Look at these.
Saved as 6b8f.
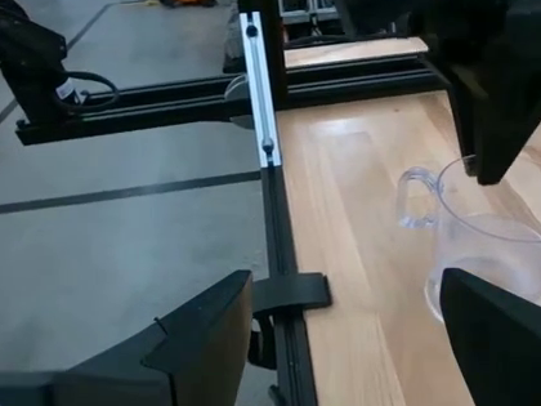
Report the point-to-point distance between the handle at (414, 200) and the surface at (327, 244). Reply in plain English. The estimated distance from the surface at (327, 244) to the handle at (414, 200) is 8.5 centimetres.
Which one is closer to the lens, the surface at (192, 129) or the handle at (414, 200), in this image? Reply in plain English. Of the surface at (192, 129) and the handle at (414, 200), the camera is closer to the handle at (414, 200).
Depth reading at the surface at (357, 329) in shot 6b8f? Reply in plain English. The surface at (357, 329) in shot 6b8f has a depth from the camera of 24.9 centimetres.
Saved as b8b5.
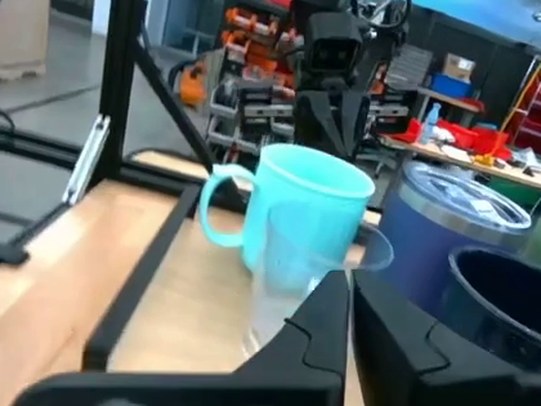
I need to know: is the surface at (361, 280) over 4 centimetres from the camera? Yes.
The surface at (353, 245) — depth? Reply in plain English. Measured from the camera, the surface at (353, 245) is 29.4 centimetres away.
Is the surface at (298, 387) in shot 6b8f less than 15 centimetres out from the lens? No.
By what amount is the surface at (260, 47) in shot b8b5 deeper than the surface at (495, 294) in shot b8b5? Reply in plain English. The surface at (260, 47) in shot b8b5 is more remote from the camera than the surface at (495, 294) in shot b8b5 by 204.5 centimetres.
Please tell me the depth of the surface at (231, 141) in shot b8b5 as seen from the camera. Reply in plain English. The camera is separated from the surface at (231, 141) in shot b8b5 by 232.6 centimetres.
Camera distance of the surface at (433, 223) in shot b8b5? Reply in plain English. Judging by eye, the surface at (433, 223) in shot b8b5 is 26.6 centimetres from the camera.
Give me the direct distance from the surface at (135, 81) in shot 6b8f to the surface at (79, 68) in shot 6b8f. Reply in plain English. Taking depth into account, the surface at (135, 81) in shot 6b8f and the surface at (79, 68) in shot 6b8f are 59.0 centimetres apart.
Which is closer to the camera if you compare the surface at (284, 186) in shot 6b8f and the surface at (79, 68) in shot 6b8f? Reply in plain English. Between the surface at (79, 68) in shot 6b8f and the surface at (284, 186) in shot 6b8f, the nearer to the camera turns out to be the surface at (284, 186) in shot 6b8f.
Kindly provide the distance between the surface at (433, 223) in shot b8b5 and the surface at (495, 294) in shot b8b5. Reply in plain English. Measured in 3D, the distance from the surface at (433, 223) in shot b8b5 to the surface at (495, 294) in shot b8b5 is 5.8 centimetres.
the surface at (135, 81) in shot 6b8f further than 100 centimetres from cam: Yes.
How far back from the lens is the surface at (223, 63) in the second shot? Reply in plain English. The camera is separated from the surface at (223, 63) in the second shot by 232.7 centimetres.
